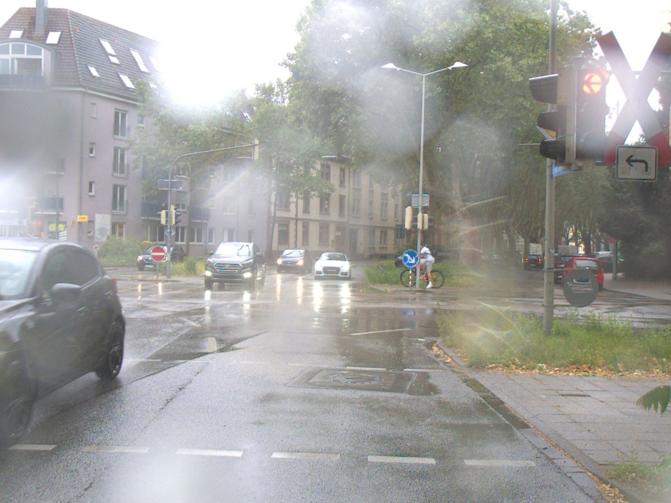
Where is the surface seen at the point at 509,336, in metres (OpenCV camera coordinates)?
(2.44, 1.13, 10.26)

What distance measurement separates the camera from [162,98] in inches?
2082

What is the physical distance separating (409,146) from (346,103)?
10.1m

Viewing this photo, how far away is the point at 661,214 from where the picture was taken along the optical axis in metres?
41.6

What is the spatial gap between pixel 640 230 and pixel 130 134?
37.3 metres

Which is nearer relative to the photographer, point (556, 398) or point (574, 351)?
point (556, 398)

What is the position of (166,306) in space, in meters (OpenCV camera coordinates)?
(-6.93, 2.14, 29.75)

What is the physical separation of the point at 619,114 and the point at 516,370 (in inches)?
133

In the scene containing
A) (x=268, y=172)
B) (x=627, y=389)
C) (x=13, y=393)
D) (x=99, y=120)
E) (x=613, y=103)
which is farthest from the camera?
(x=268, y=172)

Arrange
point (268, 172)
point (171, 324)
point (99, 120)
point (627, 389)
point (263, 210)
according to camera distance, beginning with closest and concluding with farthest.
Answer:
point (627, 389), point (171, 324), point (99, 120), point (268, 172), point (263, 210)

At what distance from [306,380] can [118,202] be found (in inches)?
1999

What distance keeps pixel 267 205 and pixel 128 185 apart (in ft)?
61.4

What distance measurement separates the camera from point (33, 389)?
5.72m

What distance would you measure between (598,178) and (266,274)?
2328 centimetres

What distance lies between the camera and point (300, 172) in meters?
68.4

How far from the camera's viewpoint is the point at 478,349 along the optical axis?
9.53 m

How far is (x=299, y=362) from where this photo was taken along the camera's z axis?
30.2 ft

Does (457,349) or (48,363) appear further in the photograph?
(457,349)

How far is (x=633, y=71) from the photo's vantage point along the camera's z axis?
7031 mm

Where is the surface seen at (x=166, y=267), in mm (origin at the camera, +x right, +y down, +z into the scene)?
(-6896, 612, 29703)

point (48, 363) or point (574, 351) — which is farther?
point (574, 351)

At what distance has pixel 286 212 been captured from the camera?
75382mm

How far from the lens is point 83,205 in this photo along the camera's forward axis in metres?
52.8
